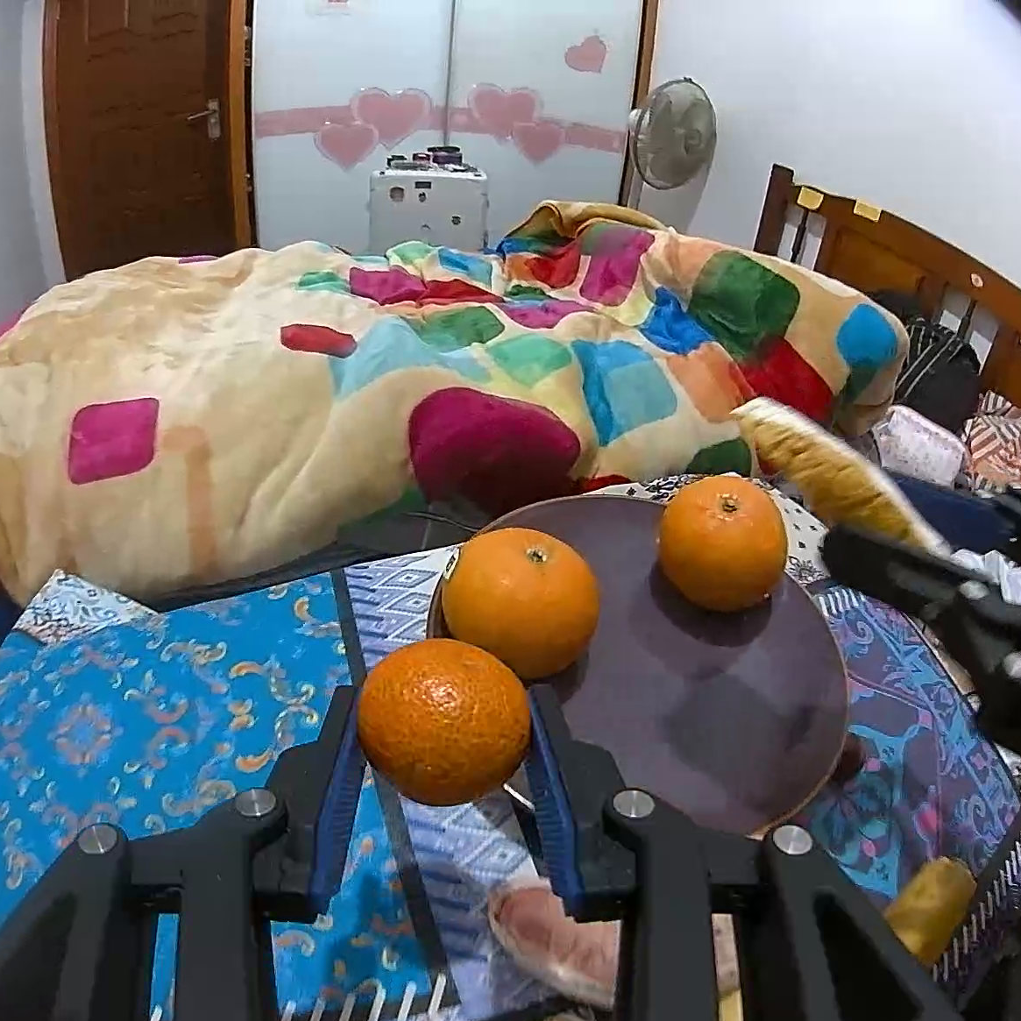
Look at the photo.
**To correct an aim that landed on the standing fan when the orange at [443, 721] was the target, which way in the image should it move, right or left?**
left

**Suppose the robot picks up the standing fan, then the orange at [443, 721]. Which way does its hand move between the picks, left or right?**
left

**Suppose the standing fan and the orange at [443, 721] were aligned directly in front of the lens, one behind the other. Which would be hidden, the standing fan or the orange at [443, 721]?**
the standing fan

**For the orange at [443, 721] and the standing fan to be equally far from the camera by moving only the standing fan, should the standing fan go toward the camera or away from the camera?**
toward the camera

**Imagine wiping the image blank with a sideways stroke beginning at the left border. Does the brown plate at [709, 702] vanish ahead of the centre point?**
no

